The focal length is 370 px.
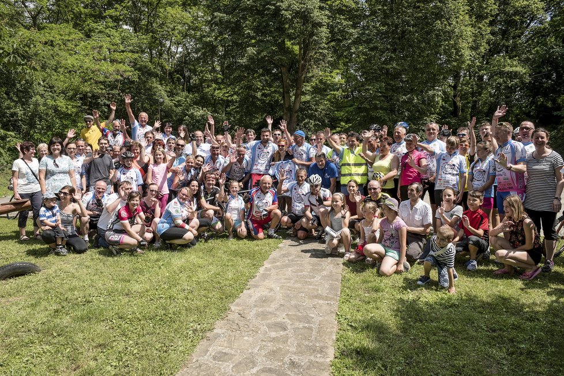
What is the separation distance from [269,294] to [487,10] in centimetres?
2430

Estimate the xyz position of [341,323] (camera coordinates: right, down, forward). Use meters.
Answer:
(0.68, 1.54, 4.22)

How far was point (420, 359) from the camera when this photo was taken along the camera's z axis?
11.6 feet

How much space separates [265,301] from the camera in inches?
188

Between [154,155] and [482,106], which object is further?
[482,106]

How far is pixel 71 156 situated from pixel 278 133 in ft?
15.3

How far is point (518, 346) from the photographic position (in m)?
3.75

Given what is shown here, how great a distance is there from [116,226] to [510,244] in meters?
6.64

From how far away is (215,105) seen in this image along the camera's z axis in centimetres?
2611

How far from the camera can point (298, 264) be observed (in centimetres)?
627

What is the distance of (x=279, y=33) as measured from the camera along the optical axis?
17.9 m

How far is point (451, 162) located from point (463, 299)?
9.42ft

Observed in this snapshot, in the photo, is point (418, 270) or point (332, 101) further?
point (332, 101)

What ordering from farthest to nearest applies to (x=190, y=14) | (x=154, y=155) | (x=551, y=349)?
(x=190, y=14) > (x=154, y=155) > (x=551, y=349)

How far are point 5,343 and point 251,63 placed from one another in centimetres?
1680

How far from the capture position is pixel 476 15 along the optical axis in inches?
886

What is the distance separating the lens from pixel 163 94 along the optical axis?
2248 cm

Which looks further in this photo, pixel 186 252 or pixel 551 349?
pixel 186 252

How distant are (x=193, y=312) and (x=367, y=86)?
16.0 m

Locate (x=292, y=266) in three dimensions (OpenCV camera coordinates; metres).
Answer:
(0.17, 1.30, 6.21)

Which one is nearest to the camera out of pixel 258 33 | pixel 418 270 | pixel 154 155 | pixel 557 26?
pixel 418 270

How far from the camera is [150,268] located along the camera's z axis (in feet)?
19.5

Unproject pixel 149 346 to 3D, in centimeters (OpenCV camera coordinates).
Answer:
(-132, 157, 369)
